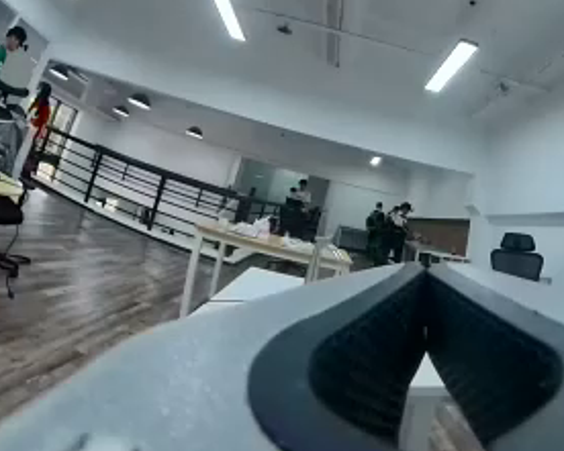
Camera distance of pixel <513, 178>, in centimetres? 329 centimetres
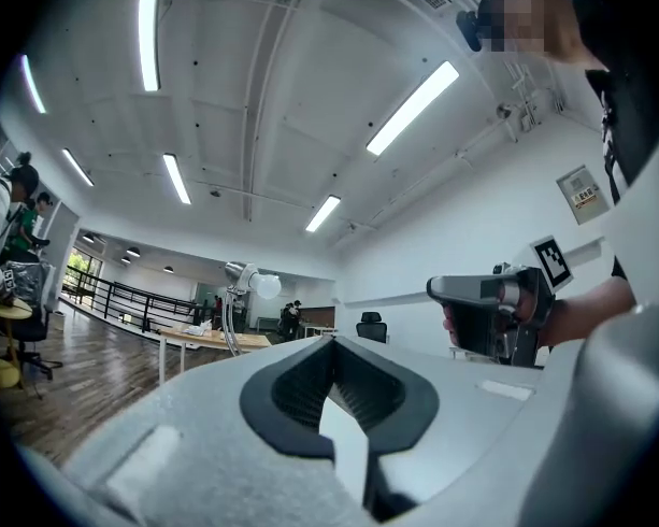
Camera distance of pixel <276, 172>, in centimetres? 263 centimetres
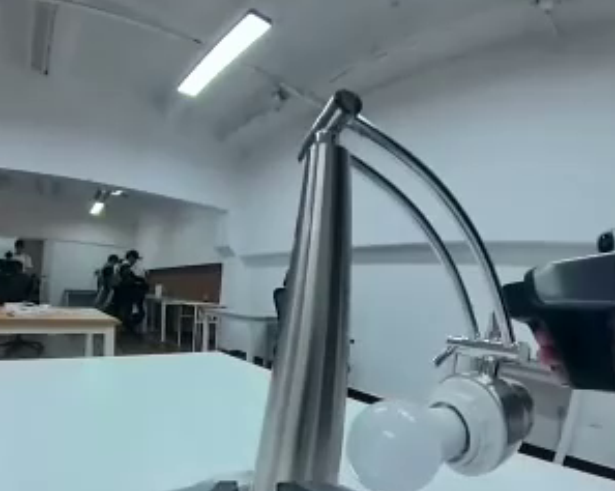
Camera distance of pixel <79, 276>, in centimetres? 482 centimetres
